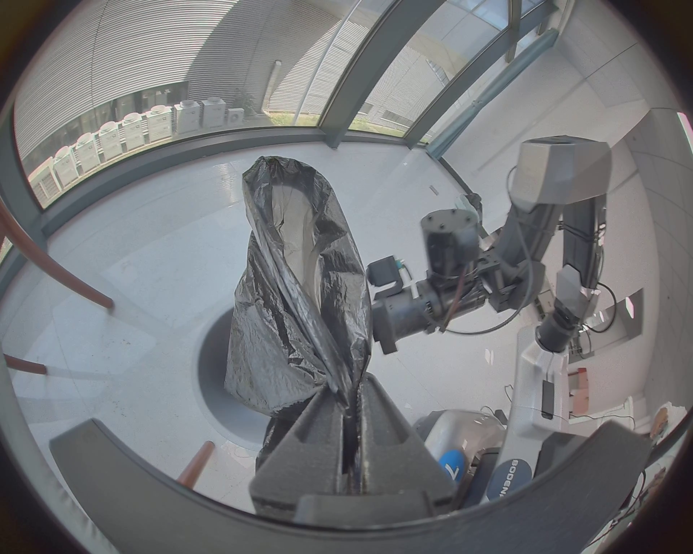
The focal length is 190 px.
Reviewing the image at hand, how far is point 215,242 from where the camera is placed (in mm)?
495

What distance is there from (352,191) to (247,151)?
0.524 m

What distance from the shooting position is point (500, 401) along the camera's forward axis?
0.911 metres

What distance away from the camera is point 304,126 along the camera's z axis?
856 millimetres

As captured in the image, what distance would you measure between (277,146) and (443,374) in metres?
1.294

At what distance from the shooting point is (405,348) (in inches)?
26.11

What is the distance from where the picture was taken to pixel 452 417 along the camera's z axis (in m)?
0.373

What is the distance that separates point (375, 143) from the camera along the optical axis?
4.470ft

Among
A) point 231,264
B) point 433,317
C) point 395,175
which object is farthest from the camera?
point 395,175

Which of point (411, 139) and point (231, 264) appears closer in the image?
point (231, 264)

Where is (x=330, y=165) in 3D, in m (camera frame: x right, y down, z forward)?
(-0.072, -0.589, 0.898)

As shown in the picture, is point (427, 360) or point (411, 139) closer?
point (427, 360)

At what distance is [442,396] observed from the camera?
2.172 feet

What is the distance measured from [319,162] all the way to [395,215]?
0.492 m

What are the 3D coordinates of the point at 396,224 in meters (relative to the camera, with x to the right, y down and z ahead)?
(0.279, -0.278, 0.962)

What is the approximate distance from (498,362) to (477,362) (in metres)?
0.387

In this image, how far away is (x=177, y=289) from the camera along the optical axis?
0.386 meters

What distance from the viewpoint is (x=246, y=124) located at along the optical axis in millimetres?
625

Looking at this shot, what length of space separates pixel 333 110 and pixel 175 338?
115.5 cm

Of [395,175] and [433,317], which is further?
[395,175]

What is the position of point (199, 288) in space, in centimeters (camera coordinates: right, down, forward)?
(-38.4, 3.0, 42.2)

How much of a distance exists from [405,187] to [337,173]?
23.26 inches

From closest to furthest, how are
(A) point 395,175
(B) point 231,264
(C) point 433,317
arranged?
(C) point 433,317 → (B) point 231,264 → (A) point 395,175
